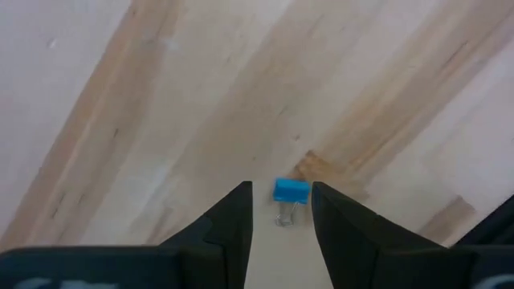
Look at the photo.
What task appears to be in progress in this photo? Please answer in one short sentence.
A gripper appears to be picking up or placing a small blue object.
Along the gripper's pointing direction, how far is the fingertip plane from the small blue binder clip seen at (291, 191)? Answer in a sentence.
Moving straight along its axis, the tool tip reaches the level of the small blue binder clip seen at (291, 191) after 1.3 centimeters.
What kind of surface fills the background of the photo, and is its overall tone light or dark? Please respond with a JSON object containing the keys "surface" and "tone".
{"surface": "wood-grain surface", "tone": "light"}
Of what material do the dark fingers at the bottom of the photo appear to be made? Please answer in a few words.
Black plastic or rubber
